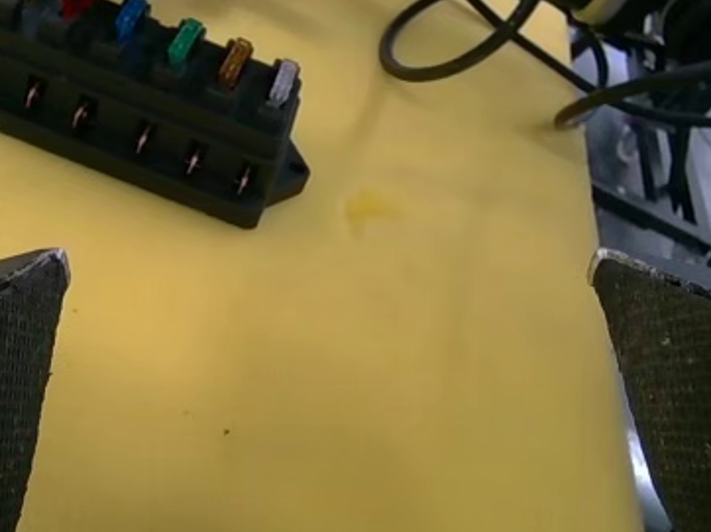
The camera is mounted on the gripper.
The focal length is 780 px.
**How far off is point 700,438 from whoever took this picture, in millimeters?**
I'd estimate 85 mm.

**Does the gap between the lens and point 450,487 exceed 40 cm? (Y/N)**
N.

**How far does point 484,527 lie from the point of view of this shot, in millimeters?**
Around 194 mm.

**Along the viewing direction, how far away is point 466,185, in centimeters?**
Roughly 29.2 cm from the viewpoint.

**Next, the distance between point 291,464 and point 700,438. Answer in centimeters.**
Looks like 11.3 cm.

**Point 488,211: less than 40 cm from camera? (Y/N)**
Y.

